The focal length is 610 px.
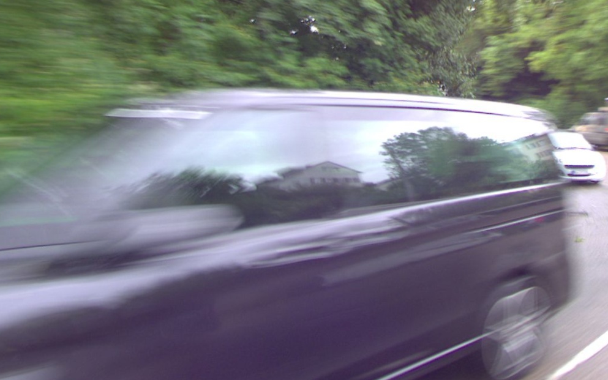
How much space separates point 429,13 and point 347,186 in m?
11.5

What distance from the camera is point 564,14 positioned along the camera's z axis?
38.3 m

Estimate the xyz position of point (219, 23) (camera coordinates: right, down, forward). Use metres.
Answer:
(-1.54, -2.96, 11.25)

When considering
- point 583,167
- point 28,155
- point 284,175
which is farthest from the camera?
point 583,167

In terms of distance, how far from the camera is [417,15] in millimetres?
13992

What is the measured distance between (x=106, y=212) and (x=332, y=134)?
6.06ft

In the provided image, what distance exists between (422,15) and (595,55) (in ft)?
83.1

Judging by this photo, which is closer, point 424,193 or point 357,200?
point 424,193

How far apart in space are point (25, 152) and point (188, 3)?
8.63 m

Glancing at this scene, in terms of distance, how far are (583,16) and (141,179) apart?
131ft

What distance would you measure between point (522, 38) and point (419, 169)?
134 feet

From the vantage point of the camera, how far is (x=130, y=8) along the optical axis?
11532mm

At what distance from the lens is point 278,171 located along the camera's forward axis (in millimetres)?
3216

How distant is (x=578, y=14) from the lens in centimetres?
3659

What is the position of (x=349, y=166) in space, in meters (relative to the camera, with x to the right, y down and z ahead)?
(0.23, -0.11, 3.04)

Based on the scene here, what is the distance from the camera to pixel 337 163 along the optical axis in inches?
123

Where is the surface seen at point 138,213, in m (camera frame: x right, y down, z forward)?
(-1.11, 0.14, 4.30)

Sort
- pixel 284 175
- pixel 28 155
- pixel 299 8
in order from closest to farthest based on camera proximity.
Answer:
pixel 284 175, pixel 28 155, pixel 299 8

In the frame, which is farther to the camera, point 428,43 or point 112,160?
point 428,43

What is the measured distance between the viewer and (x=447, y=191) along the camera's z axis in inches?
138

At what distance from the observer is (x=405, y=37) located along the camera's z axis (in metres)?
13.3

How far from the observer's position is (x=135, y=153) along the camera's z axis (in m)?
2.49

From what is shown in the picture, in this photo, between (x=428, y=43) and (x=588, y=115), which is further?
(x=588, y=115)
